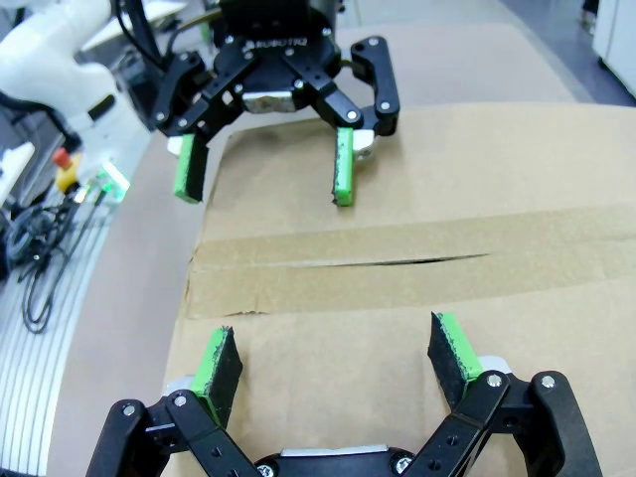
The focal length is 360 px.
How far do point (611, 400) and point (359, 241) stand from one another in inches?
5.72

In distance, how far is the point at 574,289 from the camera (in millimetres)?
140

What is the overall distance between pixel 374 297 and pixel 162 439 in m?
0.107

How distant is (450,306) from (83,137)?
2.075ft

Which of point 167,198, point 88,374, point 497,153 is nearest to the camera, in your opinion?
point 497,153

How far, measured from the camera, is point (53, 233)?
0.605 meters

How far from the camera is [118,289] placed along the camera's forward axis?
332 millimetres

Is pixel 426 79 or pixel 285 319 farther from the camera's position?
pixel 426 79

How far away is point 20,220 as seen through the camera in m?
0.599

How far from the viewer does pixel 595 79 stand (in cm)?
160.8

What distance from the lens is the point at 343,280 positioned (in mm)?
170

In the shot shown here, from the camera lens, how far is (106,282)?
0.341 m

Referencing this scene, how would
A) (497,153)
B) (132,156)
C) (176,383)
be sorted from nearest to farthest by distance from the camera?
(176,383)
(497,153)
(132,156)

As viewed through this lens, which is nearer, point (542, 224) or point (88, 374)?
point (542, 224)

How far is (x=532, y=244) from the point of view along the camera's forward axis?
6.21 inches

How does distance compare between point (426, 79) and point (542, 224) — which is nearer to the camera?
point (542, 224)

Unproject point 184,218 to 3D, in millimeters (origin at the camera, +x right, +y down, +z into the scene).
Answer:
(-144, -30, 367)

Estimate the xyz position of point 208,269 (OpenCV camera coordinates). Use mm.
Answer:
(-59, 13, 188)

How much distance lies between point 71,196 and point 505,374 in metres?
0.826

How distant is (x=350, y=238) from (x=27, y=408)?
62.9cm

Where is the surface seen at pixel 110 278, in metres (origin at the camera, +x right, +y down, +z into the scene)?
(-0.224, 0.035, 0.343)

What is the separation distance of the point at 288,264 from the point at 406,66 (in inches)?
15.98

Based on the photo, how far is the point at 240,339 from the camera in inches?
6.35
